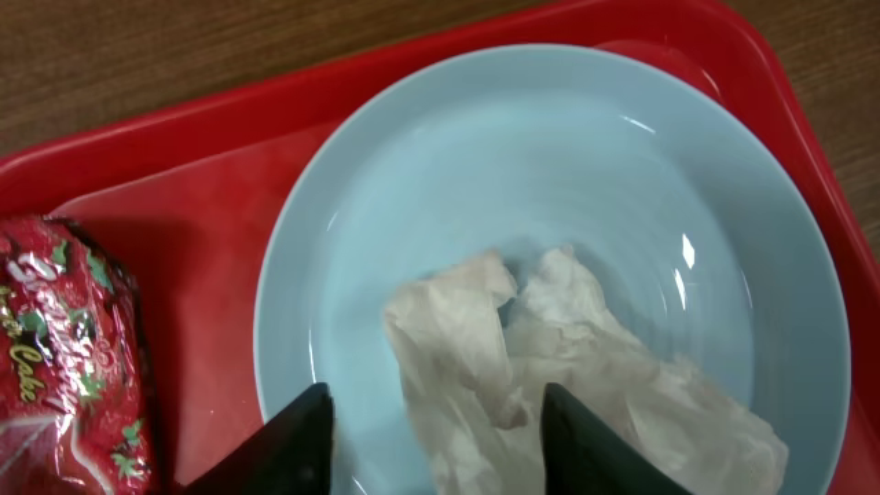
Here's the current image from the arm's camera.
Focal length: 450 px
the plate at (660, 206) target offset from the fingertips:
right by 81 millimetres, up by 14 millimetres, forward by 83 millimetres
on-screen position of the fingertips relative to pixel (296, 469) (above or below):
above
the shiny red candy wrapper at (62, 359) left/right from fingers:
left by 109 millimetres
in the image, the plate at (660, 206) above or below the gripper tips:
above
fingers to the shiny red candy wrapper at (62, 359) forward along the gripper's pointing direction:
30 millimetres
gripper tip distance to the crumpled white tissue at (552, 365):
43 millimetres
